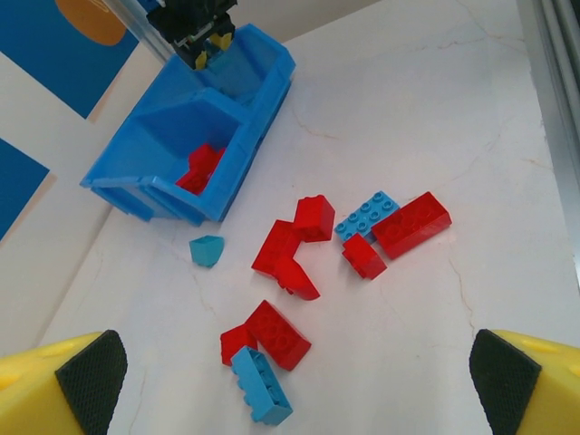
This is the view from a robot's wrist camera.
Measured from the camera, the farther of the red lego at pixel (423, 217) and the blue bin is the blue bin.
The true length of the red lego at pixel (423, 217), not its pixel size, is 0.063 meters.
The width of the red lego at pixel (423, 217) is 0.036 meters.
The small teal brick at pixel (206, 248) is roughly 0.040 meters across.
